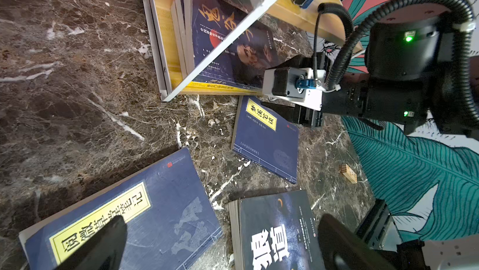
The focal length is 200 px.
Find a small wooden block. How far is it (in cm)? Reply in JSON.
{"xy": [346, 171], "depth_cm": 59.2}
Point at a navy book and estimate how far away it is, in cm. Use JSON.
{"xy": [264, 136], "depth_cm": 42.1}
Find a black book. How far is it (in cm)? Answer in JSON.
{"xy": [278, 256], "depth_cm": 32.7}
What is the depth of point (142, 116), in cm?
28.6
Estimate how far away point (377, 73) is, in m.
0.22
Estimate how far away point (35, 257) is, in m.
0.16
